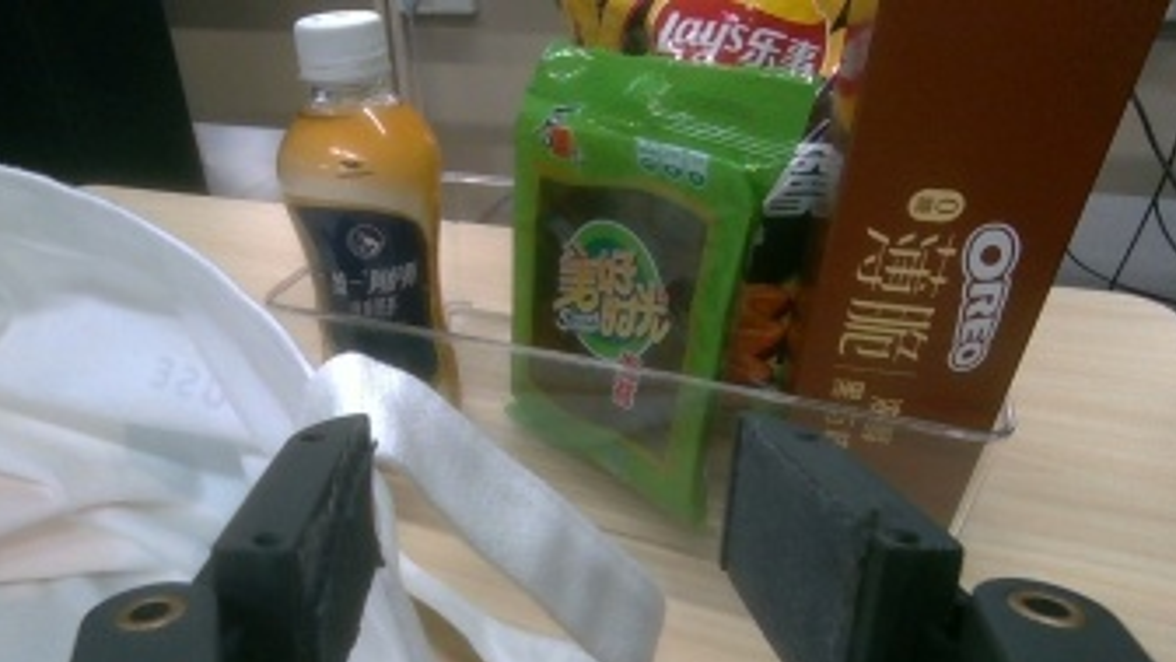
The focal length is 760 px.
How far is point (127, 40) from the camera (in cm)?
125.6
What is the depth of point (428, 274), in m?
0.287
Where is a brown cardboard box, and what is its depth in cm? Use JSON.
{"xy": [985, 82], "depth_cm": 16.6}
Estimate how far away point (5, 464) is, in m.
0.270
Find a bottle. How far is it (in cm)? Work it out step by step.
Location: (355, 155)
Opposite edges: (292, 214), (438, 202)
Size in pixels = sqrt((438 - 292)**2 + (214 - 202)**2) = 146 px
Physical size ~ 5.2 cm
Depth = focal length * physical size / size in pixels = 760 * 5.2 / 146 = 27.1 cm
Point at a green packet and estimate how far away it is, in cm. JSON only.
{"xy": [656, 138], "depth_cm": 23.2}
